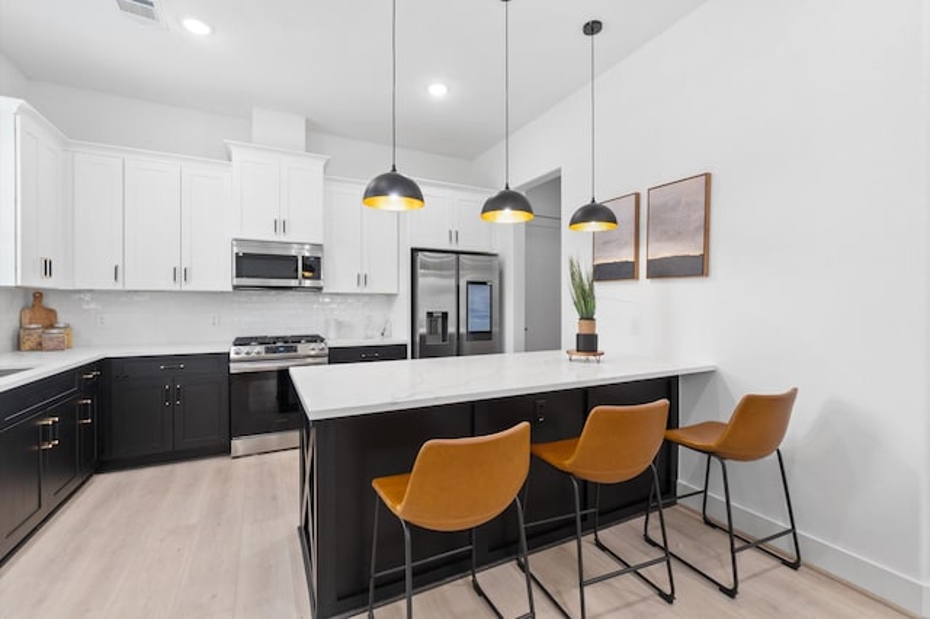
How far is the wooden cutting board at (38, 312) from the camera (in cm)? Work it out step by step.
Edge pixels: (19, 314), (57, 314)
Actual size ≈ 31.0 cm
Size in the image = 57 - 19 = 38 px
Focal length ≈ 420 px
Depth = focal length × actual size / size in the image = 420 × 31.0 / 38 = 342.6 cm
